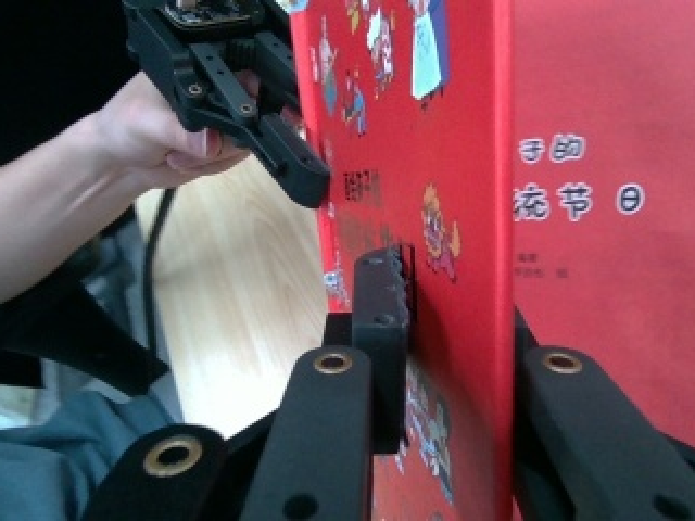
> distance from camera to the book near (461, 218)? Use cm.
The depth of the book near (461, 218) is 7.3 cm.
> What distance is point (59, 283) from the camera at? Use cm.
From where the picture was taken, point (59, 283) is about 45.9 cm away.
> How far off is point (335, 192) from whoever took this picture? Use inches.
Point (335, 192) is at a depth of 8.0 in.
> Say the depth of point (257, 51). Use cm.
Point (257, 51) appears at a camera distance of 23.8 cm.
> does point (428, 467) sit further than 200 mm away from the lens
No.
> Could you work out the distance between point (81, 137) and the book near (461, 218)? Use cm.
Point (81, 137) and the book near (461, 218) sit about 30.9 cm from each other.
